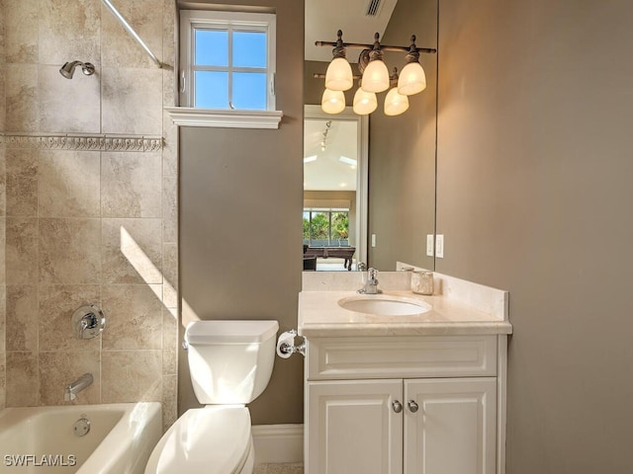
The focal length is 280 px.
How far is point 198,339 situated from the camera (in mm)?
1288

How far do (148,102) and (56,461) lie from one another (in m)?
1.86

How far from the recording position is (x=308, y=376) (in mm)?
999

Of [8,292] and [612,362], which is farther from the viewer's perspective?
[8,292]

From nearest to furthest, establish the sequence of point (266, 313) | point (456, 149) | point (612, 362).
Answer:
1. point (612, 362)
2. point (456, 149)
3. point (266, 313)

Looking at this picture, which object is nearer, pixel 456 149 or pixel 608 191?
pixel 608 191

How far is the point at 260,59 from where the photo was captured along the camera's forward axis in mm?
1601

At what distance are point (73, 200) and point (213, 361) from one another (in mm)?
1127

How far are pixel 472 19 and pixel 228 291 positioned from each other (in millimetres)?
1705

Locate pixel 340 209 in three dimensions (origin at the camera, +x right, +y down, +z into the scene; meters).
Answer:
(0.14, -0.16, 1.62)

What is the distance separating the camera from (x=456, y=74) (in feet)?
4.27

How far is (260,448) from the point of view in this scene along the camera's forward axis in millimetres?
1536

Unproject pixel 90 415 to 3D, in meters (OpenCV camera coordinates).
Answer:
(-1.16, 0.91, 1.45)

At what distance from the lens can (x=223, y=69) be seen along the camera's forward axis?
1.59m

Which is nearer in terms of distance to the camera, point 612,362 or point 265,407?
point 612,362

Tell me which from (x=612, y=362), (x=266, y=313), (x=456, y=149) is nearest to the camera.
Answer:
(x=612, y=362)

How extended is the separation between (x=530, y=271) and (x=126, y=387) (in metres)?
1.94

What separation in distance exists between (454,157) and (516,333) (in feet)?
2.59

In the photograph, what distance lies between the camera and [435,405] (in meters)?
1.01

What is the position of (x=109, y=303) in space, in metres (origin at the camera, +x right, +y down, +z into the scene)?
(-1.11, 0.36, 1.51)

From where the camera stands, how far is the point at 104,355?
4.93ft

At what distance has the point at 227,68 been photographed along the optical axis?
1.59m

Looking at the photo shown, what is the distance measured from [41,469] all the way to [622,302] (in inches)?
91.5
